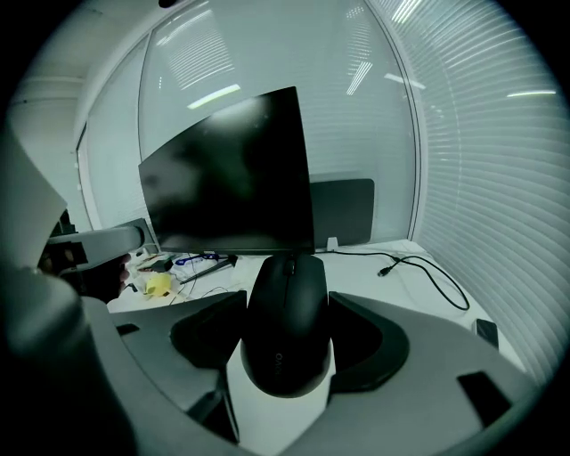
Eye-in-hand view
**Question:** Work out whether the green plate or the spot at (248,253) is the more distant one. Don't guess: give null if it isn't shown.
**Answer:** null

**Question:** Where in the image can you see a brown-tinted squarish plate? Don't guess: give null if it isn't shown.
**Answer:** null

